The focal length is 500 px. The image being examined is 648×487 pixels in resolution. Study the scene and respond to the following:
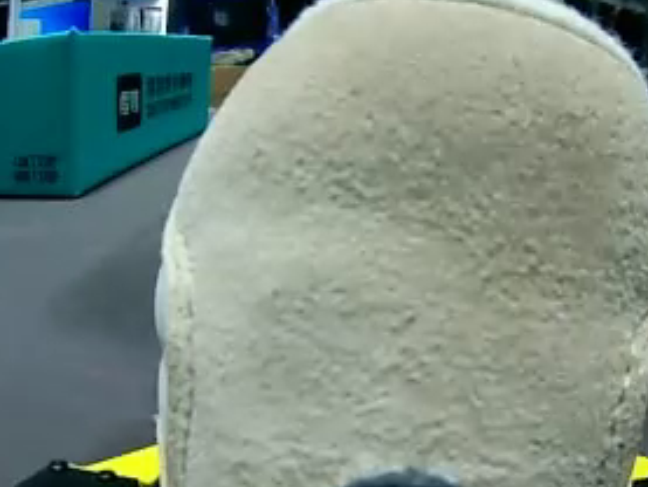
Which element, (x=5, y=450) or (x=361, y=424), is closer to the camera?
(x=361, y=424)

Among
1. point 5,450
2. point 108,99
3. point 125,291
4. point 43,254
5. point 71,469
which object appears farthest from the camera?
point 108,99

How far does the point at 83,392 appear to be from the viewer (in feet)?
0.538

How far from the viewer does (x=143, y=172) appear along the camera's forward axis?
478mm

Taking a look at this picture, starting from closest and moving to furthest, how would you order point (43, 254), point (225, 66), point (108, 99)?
point (43, 254)
point (108, 99)
point (225, 66)

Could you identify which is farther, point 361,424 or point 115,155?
point 115,155

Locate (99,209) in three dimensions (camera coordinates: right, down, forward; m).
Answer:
(-0.179, -0.028, 0.364)

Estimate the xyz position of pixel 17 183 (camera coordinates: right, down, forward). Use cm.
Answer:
(-28.0, -5.6, 38.4)

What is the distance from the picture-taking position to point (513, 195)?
5.1 cm

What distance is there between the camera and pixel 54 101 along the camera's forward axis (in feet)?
1.177

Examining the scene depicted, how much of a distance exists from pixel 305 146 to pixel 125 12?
217.73 inches

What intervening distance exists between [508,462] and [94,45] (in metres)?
0.441

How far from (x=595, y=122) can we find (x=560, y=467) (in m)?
0.041

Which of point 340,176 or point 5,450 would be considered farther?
point 5,450

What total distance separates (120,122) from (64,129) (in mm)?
85

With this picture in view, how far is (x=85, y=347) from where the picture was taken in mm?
192

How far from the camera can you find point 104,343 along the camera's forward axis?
0.196 metres

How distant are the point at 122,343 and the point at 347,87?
0.584 feet

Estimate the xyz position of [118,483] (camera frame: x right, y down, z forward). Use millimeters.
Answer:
(-36, 39, 70)

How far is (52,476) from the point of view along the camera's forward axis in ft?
0.227

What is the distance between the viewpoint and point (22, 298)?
0.226 metres

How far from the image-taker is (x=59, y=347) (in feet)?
0.621
